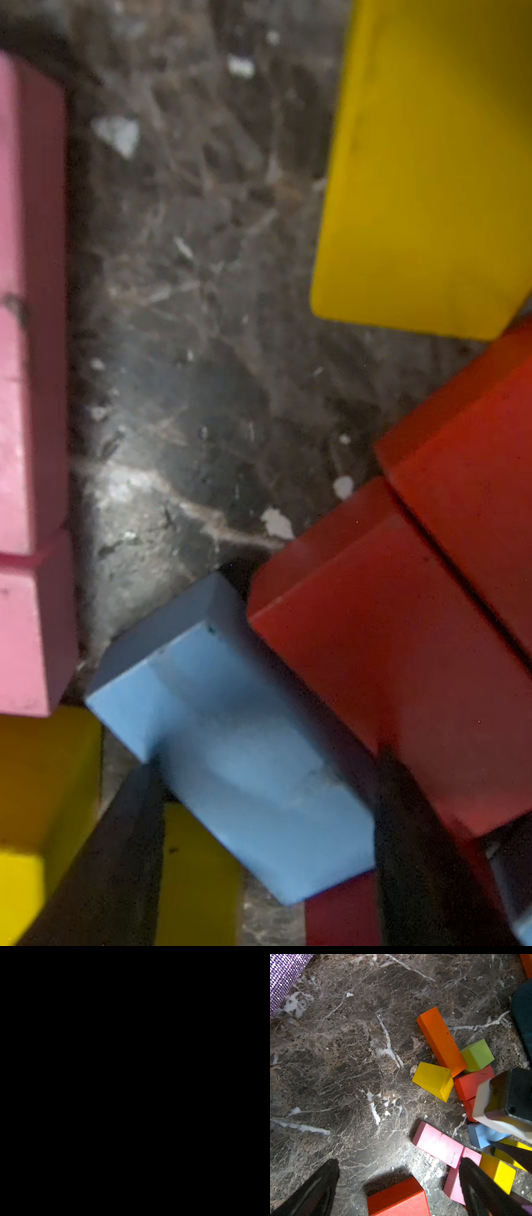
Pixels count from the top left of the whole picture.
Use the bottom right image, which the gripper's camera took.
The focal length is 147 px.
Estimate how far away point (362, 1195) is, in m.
0.163
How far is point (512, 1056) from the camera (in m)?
0.242
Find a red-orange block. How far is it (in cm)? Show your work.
Pixel: (397, 1199)
Endpoints: (369, 1196), (425, 1196)
Span in the image = 425 − 369 = 56 px
Actual span ≈ 6.1 cm
Depth = focal length × actual span ÷ span in the image = 147 × 6.1 ÷ 56 = 16.0 cm
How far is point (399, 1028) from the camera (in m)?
0.195
